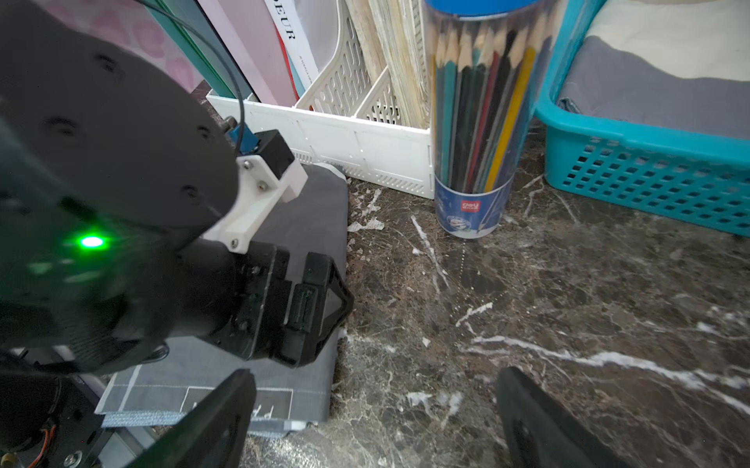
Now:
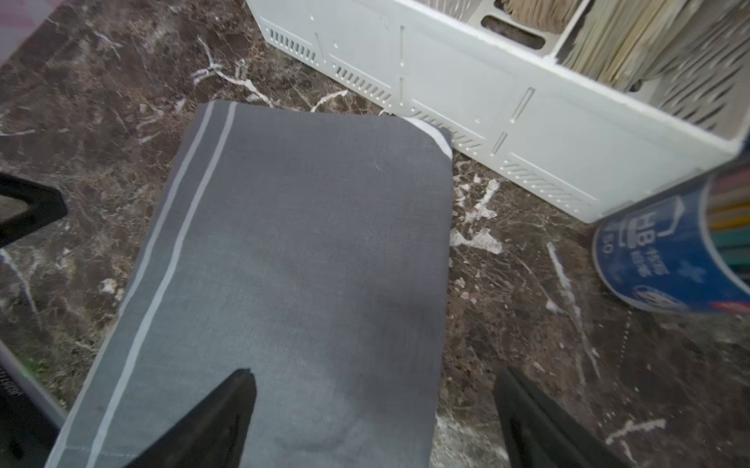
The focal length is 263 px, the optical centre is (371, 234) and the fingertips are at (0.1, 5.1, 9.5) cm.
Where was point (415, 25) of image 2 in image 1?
[301, 118]
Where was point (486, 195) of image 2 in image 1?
[373, 198]
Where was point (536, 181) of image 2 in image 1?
[395, 181]
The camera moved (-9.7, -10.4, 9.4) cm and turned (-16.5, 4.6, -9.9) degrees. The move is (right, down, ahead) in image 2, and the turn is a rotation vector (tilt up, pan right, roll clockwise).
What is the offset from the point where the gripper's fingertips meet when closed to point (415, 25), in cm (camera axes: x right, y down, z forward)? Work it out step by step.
Match in image 1: (301, 118)
Lens distortion: small
Corrected for the turn = (301, 118) rotated by (16.5, -4.6, 9.9) degrees = (294, -10)
Shift in x = 294 - 415 = -121 px
Pixels from centre = 294 - 371 = -77 px
Depth = (focal length × move right - pixels from centre × move ahead) / shift = (263 × (-9.7) - (-77) × 9.4) / (-121) = (-2551.1 - (-723.8)) / (-121) = -1827.3 / (-121) = 15.1 cm
Right of the camera ≈ 2.5 cm
Down from the camera ≈ -11.2 cm
From the fingertips = (right, down, depth) - fingertips = (2.5, -11.2, 15.1) - (0.1, 5.1, 9.5) = (2.4, -16.3, 5.6) cm
Would closing now pinch that exact spot? no
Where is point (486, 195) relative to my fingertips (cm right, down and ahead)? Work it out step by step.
Match in image 1: (373, 198)
Lens distortion: small
Corrected for the turn = (373, 198) rotated by (16.5, -4.6, 9.9) degrees = (365, 115)
Shift in x = 365 - 486 = -121 px
Pixels from centre = 365 - 371 = -6 px
Depth = (focal length × move right - pixels from centre × move ahead) / shift = (263 × (-9.7) - (-6) × 9.4) / (-121) = (-2551.1 - (-56.4)) / (-121) = -2494.7 / (-121) = 20.6 cm
Right of the camera ≈ 9.0 cm
Down from the camera ≈ -2.9 cm
From the fingertips = (right, down, depth) - fingertips = (9.0, -2.9, 20.6) - (0.1, 5.1, 9.5) = (8.9, -8.0, 11.1) cm
Would closing now pinch that exact spot? no
